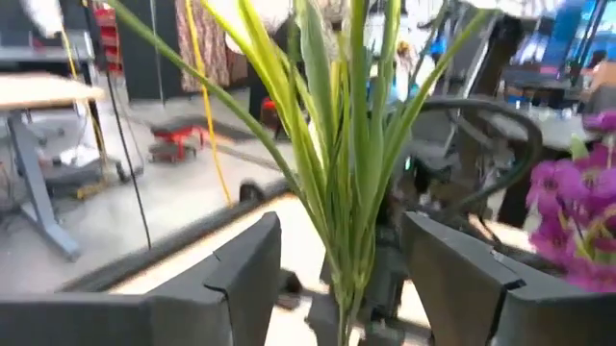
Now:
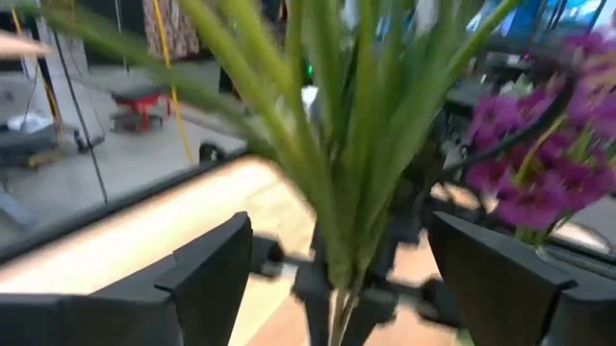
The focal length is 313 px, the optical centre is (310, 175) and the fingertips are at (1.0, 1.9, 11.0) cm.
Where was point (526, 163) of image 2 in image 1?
[593, 232]
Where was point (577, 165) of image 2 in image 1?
out of view
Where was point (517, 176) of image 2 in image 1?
[583, 243]
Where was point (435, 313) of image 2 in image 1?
out of view
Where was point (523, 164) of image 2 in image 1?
[589, 232]
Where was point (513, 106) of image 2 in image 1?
[576, 177]
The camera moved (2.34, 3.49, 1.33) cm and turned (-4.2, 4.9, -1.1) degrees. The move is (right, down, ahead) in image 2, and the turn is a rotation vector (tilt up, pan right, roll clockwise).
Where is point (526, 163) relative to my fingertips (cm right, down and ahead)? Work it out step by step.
Same point in image 1: (593, 232)
Lens distortion: small
Without the rotation = (593, 232) rotated by (4.2, -4.9, 1.1) degrees = (544, 210)
Parallax in y = 210 - 163 = 47 px
Pixels from centre = 210 - 175 = 35 px
Depth = (focal length × move down - pixels from centre × move ahead) / parallax = (313 × 3.49 - 35 × 1.33) / 47 = (1092.37 - 46.55) / 47 = 1045.82 / 47 = 22.3 cm
Right of the camera ≈ 15.6 cm
Down from the camera ≈ -0.9 cm
From the fingertips = (right, down, depth) - fingertips = (15.6, -0.9, 22.3) - (1.0, 1.9, 11.0) = (14.6, -2.8, 11.3) cm
Is that point where the fingertips would close? no
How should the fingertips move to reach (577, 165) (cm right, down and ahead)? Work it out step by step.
Same point in image 1: out of view, so can't triangulate
Depth ≈ 19.9 cm
Right of the camera ≈ 17.3 cm
Down from the camera ≈ -0.6 cm
From the fingertips = (right, down, depth) - fingertips = (17.3, -0.6, 19.9) - (1.0, 1.9, 11.0) = (16.3, -2.5, 8.9) cm
Is that point where the fingertips would close? no
